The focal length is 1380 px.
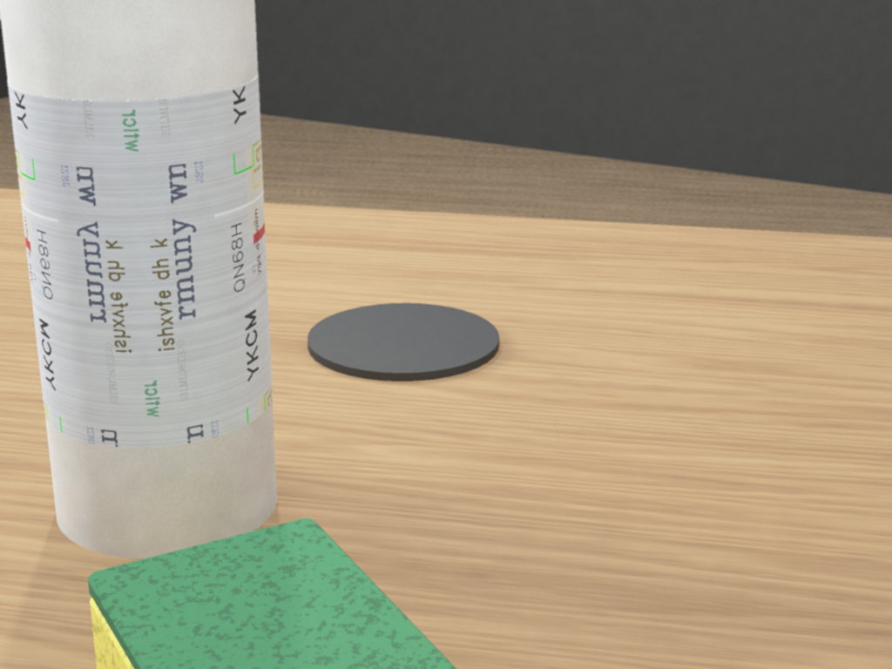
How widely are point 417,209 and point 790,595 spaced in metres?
2.920

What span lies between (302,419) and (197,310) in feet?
0.439

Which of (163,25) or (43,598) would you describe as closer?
(163,25)

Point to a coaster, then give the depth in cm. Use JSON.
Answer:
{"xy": [403, 341], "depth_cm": 61.9}

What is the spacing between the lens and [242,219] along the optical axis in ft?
1.410

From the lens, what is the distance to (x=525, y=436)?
1.762 feet

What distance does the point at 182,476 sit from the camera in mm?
442

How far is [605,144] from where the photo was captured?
3.785 m

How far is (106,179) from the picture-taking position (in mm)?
404

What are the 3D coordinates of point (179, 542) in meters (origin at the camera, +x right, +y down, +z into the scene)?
(-0.086, 0.068, 0.450)

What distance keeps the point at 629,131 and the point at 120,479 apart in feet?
11.175

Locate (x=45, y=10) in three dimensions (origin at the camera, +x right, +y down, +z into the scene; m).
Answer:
(-0.113, -0.091, 0.390)

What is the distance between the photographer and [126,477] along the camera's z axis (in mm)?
440

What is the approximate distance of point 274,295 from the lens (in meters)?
0.687

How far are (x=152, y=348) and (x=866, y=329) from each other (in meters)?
0.362

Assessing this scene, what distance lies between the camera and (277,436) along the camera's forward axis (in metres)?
0.536

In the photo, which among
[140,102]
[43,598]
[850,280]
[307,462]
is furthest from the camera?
[850,280]

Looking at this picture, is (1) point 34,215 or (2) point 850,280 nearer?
(1) point 34,215
